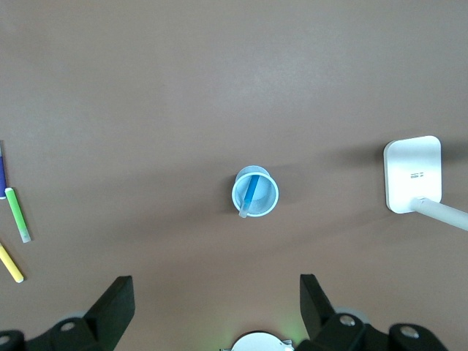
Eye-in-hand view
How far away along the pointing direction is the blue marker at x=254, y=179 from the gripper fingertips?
Estimated 43.1 cm.
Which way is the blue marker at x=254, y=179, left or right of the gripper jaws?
Right, no doubt.
